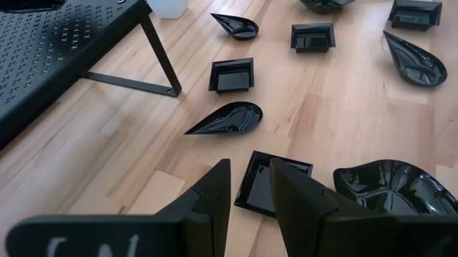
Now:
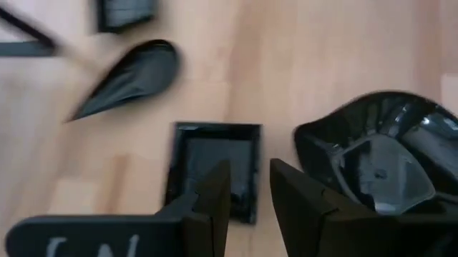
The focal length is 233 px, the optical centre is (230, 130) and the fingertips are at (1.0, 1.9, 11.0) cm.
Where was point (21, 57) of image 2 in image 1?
[156, 94]
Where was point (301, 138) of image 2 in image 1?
[337, 177]
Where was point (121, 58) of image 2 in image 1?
[220, 107]
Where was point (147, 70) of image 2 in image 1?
[238, 118]
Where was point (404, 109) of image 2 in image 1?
[406, 171]
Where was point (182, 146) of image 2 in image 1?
[255, 167]
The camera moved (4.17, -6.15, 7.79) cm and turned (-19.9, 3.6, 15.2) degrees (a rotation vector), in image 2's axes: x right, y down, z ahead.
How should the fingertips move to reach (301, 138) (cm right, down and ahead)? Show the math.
In image 1: (337, 177)
Lens distortion: small
With the camera's turn undone = (337, 177) rotated by (19.9, -3.6, -15.2) degrees = (319, 68)
Disparity in y = 68 - 138 = -70 px
Pixels from centre = 68 - 130 = -62 px
Depth = (focal length * move down - pixels from centre * move ahead) / disparity = (233 * (-6.15) - (-62) * 7.79) / (-70) = (-1432.95 - (-482.98)) / (-70) = -949.97 / (-70) = 13.6 cm
Right of the camera = (x - centre x) * depth / focal length = (301 - 230) * 13.6 / 233 = 4.1 cm
Down from the camera = (y - centre y) * depth / focal length = (138 - 130) * 13.6 / 233 = 0.5 cm
From the fingertips = (right, down, depth) - fingertips = (4.1, 0.5, 13.6) - (1.0, 1.9, 11.0) = (3.1, -1.4, 2.6) cm
Would the fingertips close on that exact spot? no
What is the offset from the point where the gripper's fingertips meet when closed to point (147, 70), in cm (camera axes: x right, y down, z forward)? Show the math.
In image 1: (238, 118)
Lens distortion: small
With the camera's turn undone = (238, 118) rotated by (19.9, -3.6, -15.2) degrees = (208, 33)
Disparity in x = 208 - 147 = 61 px
Pixels from centre = 208 - 230 = -22 px
Depth = (focal length * move right - pixels from centre * move ahead) / disparity = (233 * 4.17 - (-22) * 7.79) / 61 = (971.61 - (-171.38)) / 61 = 1142.99 / 61 = 18.7 cm
Right of the camera = (x - centre x) * depth / focal length = (147 - 230) * 18.7 / 233 = -6.7 cm
Down from the camera = (y - centre y) * depth / focal length = (70 - 130) * 18.7 / 233 = -4.8 cm
From the fingertips = (right, down, depth) - fingertips = (-6.7, -4.8, 18.7) - (1.0, 1.9, 11.0) = (-7.7, -6.7, 7.7) cm
Would the fingertips close on that exact spot? no
